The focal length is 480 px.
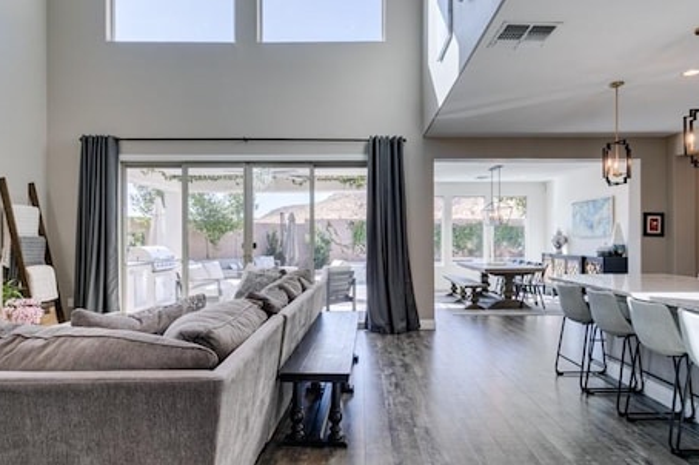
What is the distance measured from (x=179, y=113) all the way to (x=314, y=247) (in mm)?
2511

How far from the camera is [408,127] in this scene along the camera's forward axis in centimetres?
636

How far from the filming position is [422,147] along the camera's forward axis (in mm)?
6388

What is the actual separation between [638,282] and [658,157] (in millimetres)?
3530

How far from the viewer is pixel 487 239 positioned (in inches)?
439

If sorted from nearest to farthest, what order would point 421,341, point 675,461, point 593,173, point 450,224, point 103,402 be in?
point 103,402, point 675,461, point 421,341, point 593,173, point 450,224

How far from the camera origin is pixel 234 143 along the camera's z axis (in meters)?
6.41

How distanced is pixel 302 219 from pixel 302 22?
265cm

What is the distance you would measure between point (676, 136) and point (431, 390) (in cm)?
500

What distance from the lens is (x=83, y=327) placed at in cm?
197

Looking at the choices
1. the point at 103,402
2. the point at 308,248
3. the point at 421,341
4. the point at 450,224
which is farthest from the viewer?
the point at 450,224

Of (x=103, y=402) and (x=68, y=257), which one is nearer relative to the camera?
(x=103, y=402)

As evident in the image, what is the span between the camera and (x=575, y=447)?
9.02ft

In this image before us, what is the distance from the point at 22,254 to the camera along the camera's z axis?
18.8ft

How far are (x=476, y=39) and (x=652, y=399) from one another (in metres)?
2.93

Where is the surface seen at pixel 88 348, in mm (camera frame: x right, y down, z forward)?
(-936, 418, 1774)

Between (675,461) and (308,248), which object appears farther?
(308,248)

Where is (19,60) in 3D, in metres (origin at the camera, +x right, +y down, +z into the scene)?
(-3.94, -2.05, 5.90)

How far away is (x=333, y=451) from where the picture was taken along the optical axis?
2.74 m

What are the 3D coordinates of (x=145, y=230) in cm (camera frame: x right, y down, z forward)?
(-280, -3, 674)

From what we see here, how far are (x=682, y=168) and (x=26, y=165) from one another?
8371 mm

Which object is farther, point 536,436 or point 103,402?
point 536,436

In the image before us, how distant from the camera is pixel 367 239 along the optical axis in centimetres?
632
